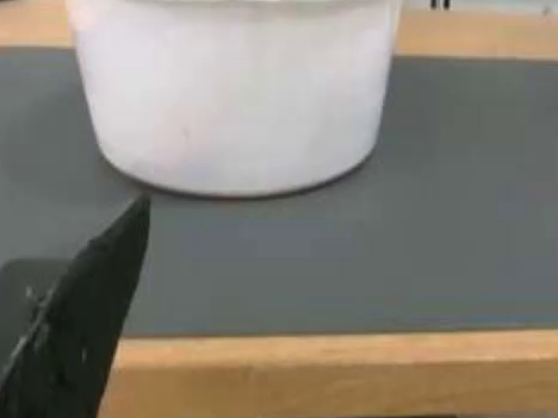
Operator: Is the bowl at column 230, row 81 at less than 45 cm from the camera?
Robot: yes
Operator: Estimate the true distance between the spot at column 415, row 112 and the spot at column 155, row 95. No need to be exact.
Robot: 23 cm
Operator: Okay, the spot at column 467, row 93 versus the spot at column 228, row 187: which one's closer to the camera?
Robot: the spot at column 228, row 187
Operator: Depth of the spot at column 463, row 247 from the viewer? No need to be exact.
Robot: 30 cm
Operator: Camera-to-spot at column 187, row 207 range? No need to be exact.
Robot: 34 cm
Operator: Which object, the spot at column 25, row 132 or the spot at column 155, row 95, has more distance to the camera?
Robot: the spot at column 25, row 132
